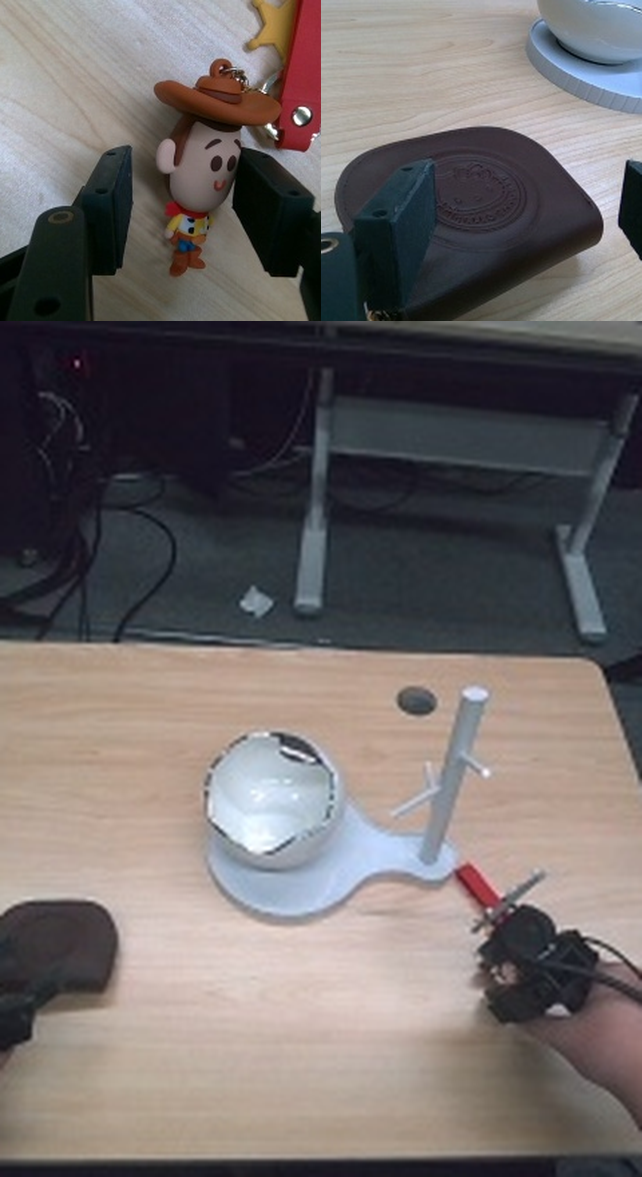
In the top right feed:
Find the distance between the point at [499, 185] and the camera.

5.9 inches

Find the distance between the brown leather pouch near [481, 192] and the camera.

5.7 inches

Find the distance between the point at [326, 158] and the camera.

7.4 inches

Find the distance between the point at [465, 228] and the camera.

5.1 inches

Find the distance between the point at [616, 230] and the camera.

7.0 inches

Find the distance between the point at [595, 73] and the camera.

10.8 inches

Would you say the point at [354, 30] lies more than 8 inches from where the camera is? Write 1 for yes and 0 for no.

1

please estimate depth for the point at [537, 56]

11.3 inches

